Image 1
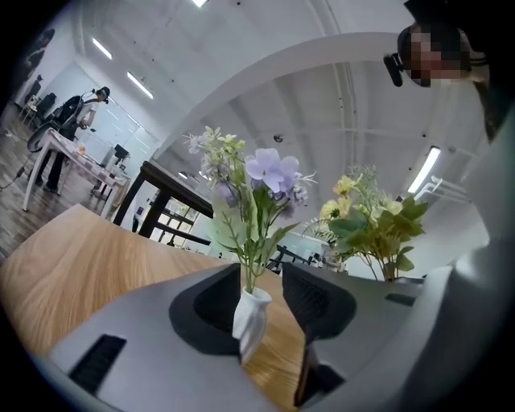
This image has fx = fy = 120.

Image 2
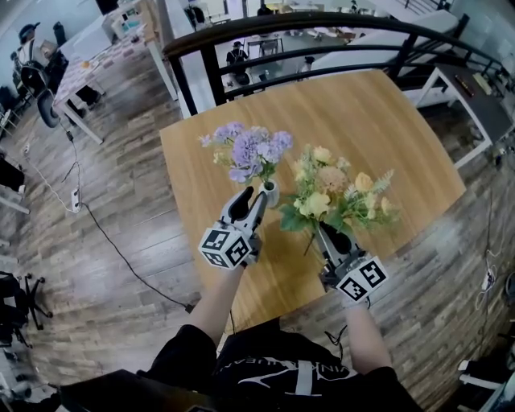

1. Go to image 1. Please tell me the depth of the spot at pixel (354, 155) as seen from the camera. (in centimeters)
225 cm
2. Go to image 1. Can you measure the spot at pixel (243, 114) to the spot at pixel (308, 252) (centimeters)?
602 cm
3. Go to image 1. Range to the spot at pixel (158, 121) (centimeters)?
278 cm
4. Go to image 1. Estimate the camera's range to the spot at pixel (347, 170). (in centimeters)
277 cm
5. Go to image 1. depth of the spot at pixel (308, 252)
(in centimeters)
539 cm
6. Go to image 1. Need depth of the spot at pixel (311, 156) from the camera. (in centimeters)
308 cm
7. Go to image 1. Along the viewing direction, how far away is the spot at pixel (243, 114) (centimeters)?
271 cm
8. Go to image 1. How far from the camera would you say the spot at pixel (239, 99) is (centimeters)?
233 cm
